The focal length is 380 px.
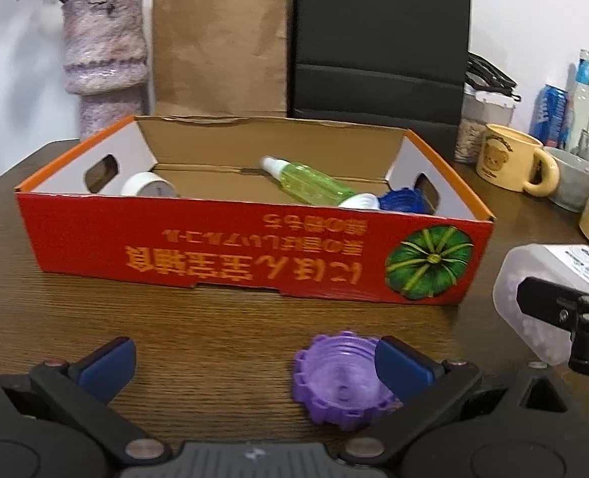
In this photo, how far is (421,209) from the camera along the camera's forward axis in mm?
315

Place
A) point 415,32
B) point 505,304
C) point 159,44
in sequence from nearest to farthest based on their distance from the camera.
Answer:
point 505,304
point 415,32
point 159,44

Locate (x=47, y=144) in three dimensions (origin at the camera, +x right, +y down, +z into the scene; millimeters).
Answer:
(-436, -174, 549)

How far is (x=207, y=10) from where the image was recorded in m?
0.466

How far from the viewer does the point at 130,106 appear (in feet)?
1.643

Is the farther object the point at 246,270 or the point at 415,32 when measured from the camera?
the point at 415,32

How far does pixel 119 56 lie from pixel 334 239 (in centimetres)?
42.4

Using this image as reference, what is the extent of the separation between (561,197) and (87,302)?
590 mm

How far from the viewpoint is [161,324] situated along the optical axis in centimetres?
21.8

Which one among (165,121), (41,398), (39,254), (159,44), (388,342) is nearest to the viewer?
(41,398)

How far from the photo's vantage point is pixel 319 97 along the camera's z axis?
0.491 m

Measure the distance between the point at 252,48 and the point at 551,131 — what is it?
0.577 m

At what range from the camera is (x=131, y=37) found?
17.33 inches

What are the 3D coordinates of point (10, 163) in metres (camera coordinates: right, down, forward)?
(-0.579, -0.163, 0.601)

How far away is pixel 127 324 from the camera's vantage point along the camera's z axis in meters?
0.214

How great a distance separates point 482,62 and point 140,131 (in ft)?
1.823

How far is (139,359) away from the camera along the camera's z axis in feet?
0.632

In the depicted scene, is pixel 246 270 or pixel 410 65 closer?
pixel 246 270

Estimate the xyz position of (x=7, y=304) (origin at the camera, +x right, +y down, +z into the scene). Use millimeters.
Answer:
(-208, 47, 212)

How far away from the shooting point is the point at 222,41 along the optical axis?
0.484 meters

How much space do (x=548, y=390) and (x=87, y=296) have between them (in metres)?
0.262

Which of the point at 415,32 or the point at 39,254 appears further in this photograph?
the point at 415,32

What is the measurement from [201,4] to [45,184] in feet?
1.252
